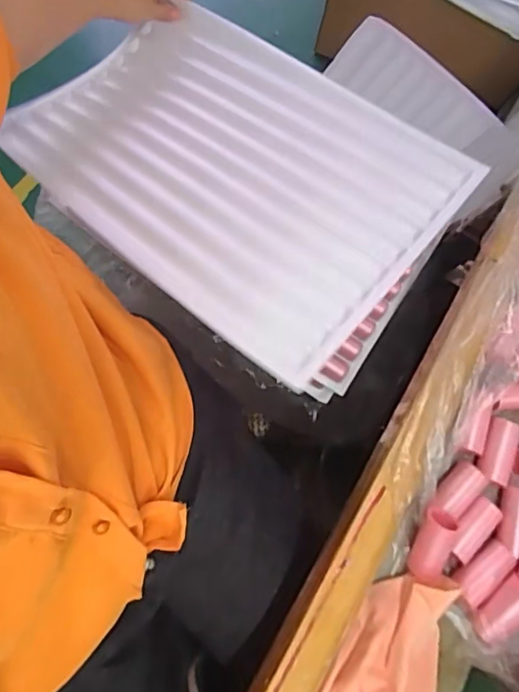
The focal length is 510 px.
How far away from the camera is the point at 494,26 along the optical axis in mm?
947

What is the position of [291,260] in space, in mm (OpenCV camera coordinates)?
(26, -84, 465)

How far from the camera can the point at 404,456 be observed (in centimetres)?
41.5

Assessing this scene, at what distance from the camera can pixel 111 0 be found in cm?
47.2

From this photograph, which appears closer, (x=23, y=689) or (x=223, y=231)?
(x=23, y=689)

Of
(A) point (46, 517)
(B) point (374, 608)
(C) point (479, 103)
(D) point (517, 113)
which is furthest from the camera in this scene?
(D) point (517, 113)

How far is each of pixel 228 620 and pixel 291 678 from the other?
10.8cm

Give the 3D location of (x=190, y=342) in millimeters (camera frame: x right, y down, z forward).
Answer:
(-97, -13, 679)

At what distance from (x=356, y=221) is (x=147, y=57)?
0.347 m

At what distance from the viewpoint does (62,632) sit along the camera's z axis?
37.9cm

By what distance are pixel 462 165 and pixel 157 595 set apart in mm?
482

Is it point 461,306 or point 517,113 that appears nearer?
point 461,306

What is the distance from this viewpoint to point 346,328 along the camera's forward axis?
43.5cm

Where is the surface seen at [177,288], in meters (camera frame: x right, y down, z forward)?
(-0.073, -0.055, 0.431)

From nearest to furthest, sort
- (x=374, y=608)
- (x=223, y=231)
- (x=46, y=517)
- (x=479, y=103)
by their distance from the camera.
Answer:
(x=46, y=517) < (x=374, y=608) < (x=223, y=231) < (x=479, y=103)

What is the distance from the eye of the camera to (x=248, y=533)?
47.5cm

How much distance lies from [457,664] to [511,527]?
9.9cm

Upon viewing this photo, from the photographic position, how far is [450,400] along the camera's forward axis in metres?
0.418

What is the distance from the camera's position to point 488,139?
0.766 m

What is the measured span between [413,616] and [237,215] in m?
0.328

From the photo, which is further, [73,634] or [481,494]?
[481,494]

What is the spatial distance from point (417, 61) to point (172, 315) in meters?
0.537

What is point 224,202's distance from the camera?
1.580 ft
